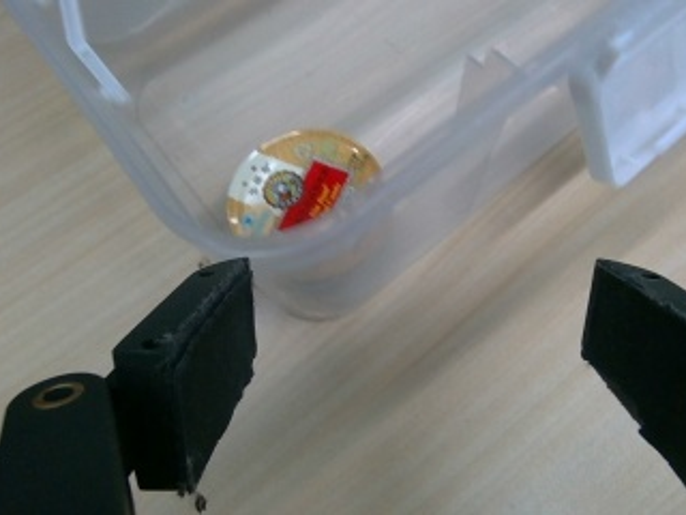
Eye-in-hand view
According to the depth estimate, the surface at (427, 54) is ten inches from the camera.
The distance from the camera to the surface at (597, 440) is seven inches.
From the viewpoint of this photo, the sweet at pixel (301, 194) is eight inches away.
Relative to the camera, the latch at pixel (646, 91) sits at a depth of six inches.
